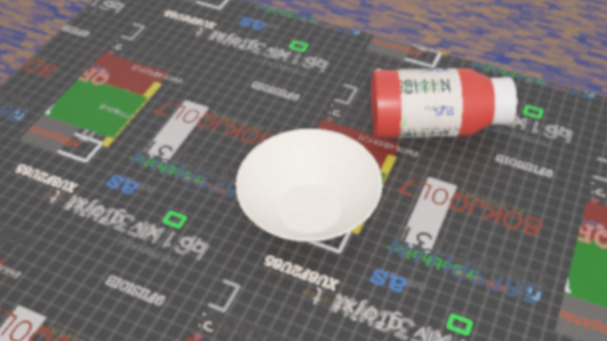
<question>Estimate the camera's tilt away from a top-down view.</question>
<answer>41 degrees.</answer>
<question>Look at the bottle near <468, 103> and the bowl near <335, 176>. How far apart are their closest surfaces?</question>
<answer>1 inch.</answer>
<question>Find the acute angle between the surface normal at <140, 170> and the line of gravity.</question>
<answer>0 degrees.</answer>
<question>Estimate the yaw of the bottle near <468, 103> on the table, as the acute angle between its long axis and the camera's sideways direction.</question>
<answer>1 degree.</answer>
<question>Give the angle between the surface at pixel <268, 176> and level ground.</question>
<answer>46 degrees.</answer>
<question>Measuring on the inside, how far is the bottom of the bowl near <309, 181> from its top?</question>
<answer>1 inch.</answer>
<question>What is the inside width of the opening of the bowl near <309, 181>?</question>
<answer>3 inches.</answer>
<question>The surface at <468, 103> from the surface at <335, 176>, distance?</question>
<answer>4 inches.</answer>
